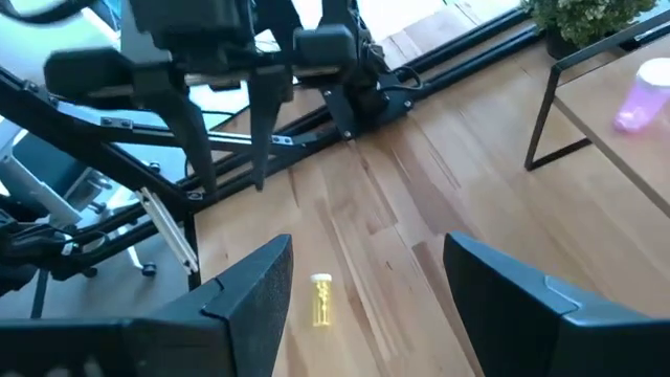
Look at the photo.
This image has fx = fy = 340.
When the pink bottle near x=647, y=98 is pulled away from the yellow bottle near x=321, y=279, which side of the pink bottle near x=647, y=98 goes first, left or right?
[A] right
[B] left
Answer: A
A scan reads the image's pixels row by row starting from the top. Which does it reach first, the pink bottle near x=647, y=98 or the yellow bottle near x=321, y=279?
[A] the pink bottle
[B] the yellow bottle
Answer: A
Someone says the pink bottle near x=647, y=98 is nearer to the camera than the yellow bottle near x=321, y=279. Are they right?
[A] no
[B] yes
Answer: B
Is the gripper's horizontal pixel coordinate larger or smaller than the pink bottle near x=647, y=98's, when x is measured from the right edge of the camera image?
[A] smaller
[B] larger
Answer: B
